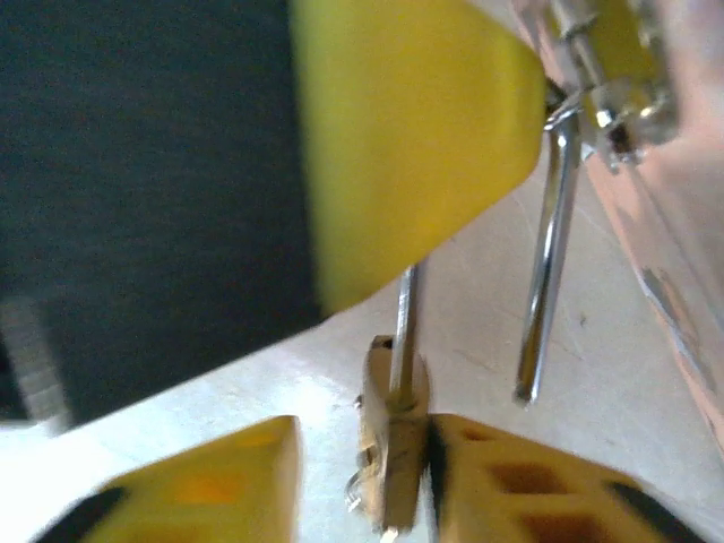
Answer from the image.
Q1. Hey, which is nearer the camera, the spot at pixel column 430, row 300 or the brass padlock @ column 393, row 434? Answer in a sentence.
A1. Comparing the spot at pixel column 430, row 300 with the brass padlock @ column 393, row 434, the nearer to the camera is the brass padlock @ column 393, row 434.

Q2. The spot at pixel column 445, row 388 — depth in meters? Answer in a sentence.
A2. Seen from the camera, the spot at pixel column 445, row 388 lies at a depth of 0.129 m.

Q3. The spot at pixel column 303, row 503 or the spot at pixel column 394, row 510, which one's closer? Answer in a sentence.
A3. Of the spot at pixel column 394, row 510 and the spot at pixel column 303, row 503, nearest the camera position is the spot at pixel column 394, row 510.

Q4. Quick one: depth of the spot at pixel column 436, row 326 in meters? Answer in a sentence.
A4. The range from the camera to the spot at pixel column 436, row 326 is 0.128 m.

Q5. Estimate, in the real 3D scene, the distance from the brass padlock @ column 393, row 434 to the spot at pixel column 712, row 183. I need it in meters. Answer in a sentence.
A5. The real-world distance between the brass padlock @ column 393, row 434 and the spot at pixel column 712, row 183 is approximately 0.093 m.

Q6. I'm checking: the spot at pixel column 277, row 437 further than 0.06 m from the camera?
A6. Yep

